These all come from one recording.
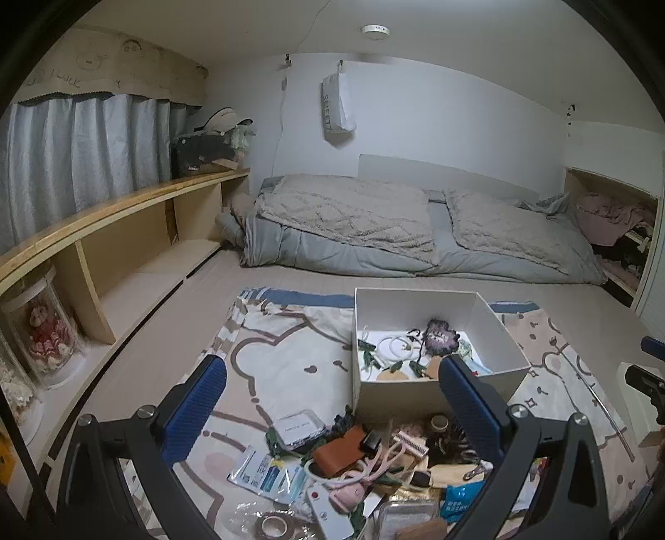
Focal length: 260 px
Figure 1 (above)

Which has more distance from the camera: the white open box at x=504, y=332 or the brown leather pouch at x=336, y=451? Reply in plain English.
Ranking the brown leather pouch at x=336, y=451 and the white open box at x=504, y=332 by depth, the farther comes out as the white open box.

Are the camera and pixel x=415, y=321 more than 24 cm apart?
yes

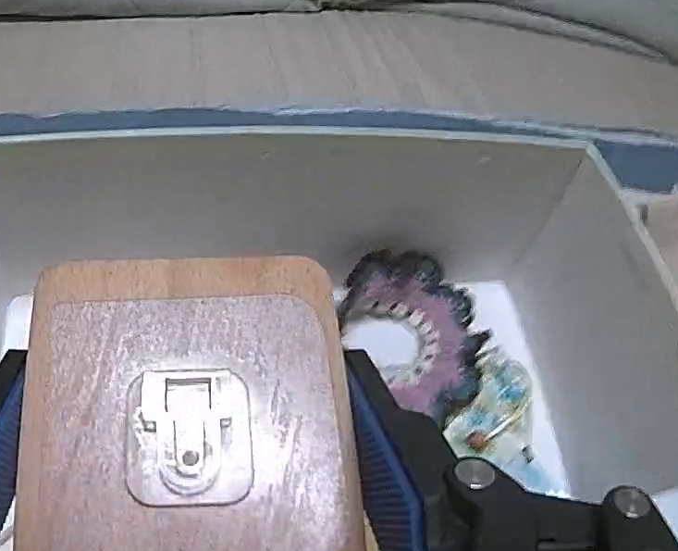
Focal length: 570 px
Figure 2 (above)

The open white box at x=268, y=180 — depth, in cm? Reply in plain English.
The scene depth at the open white box at x=268, y=180 is 24.4 cm.

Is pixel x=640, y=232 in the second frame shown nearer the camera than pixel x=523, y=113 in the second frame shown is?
yes

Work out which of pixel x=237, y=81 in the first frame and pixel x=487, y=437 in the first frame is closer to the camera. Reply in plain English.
Between pixel x=237, y=81 in the first frame and pixel x=487, y=437 in the first frame, the one closer to the camera is pixel x=487, y=437 in the first frame.

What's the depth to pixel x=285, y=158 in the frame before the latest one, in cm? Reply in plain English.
In camera coordinates, pixel x=285, y=158 in the frame before the latest one has a depth of 117.1 cm.

